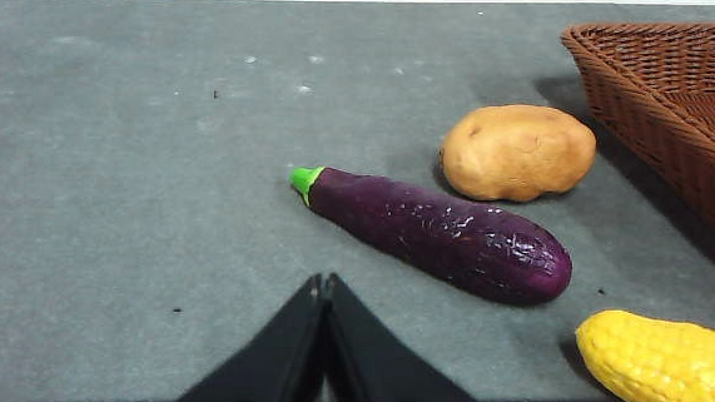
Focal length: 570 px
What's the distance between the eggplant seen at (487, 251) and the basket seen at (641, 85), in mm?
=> 193
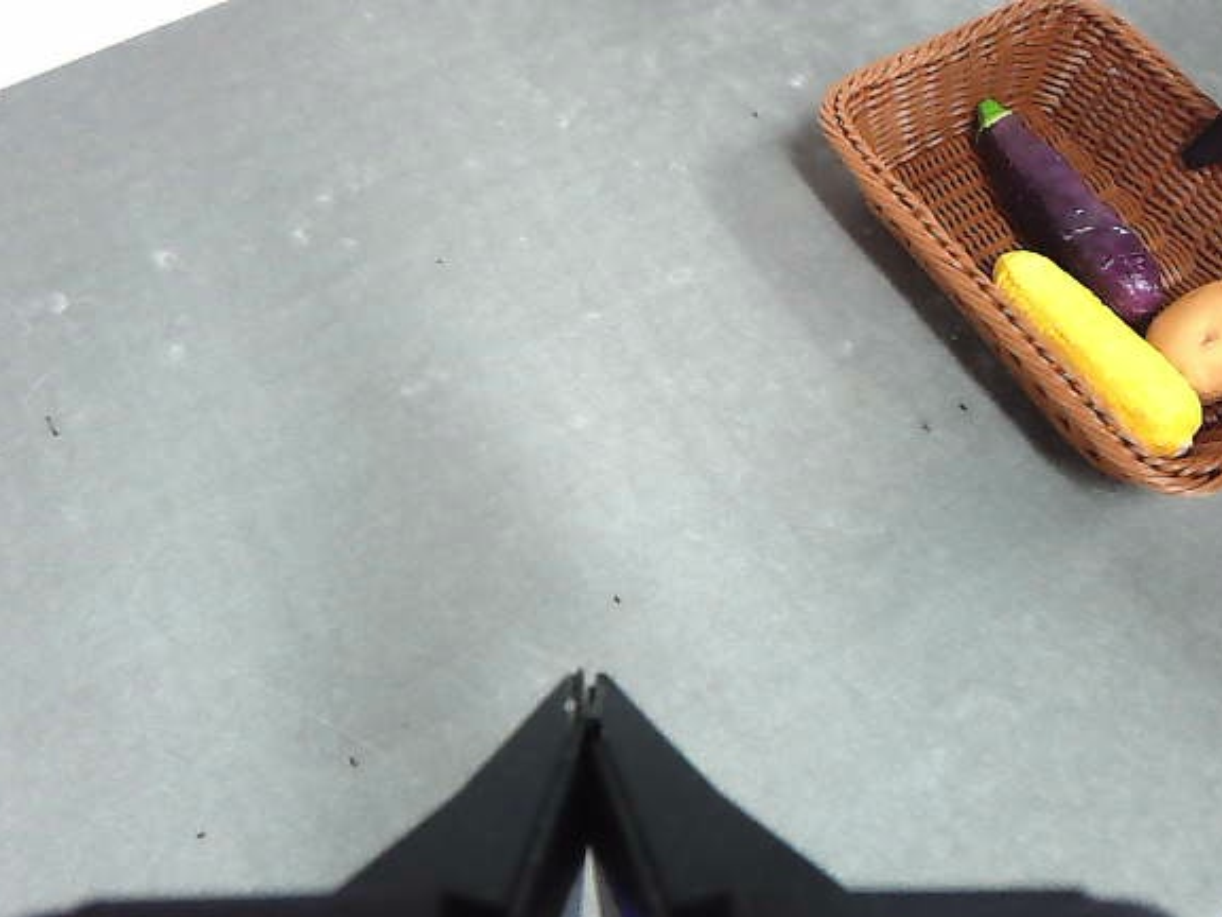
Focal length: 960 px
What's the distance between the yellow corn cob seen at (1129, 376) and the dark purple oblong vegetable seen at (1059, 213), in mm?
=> 121
